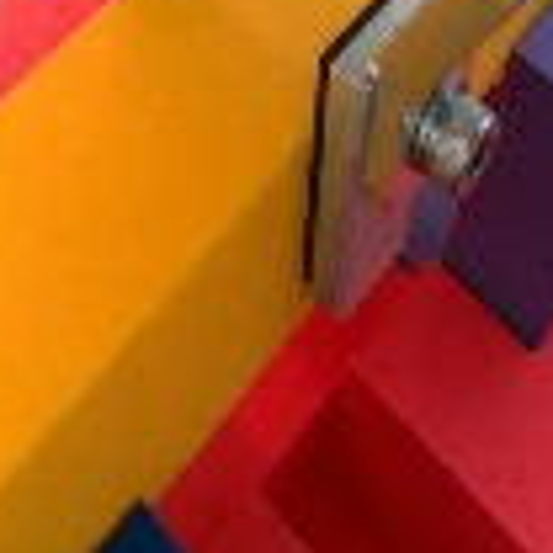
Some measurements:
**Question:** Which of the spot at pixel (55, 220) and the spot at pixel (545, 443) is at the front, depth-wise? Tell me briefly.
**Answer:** The spot at pixel (55, 220), it seems.

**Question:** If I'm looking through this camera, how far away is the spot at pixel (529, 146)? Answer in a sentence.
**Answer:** I'd estimate 182 millimeters.

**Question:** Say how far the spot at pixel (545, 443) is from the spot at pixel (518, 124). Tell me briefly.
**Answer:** Best guess: 57 millimeters.

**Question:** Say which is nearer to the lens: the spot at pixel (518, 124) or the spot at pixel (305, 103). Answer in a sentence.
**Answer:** I'd say the spot at pixel (305, 103).

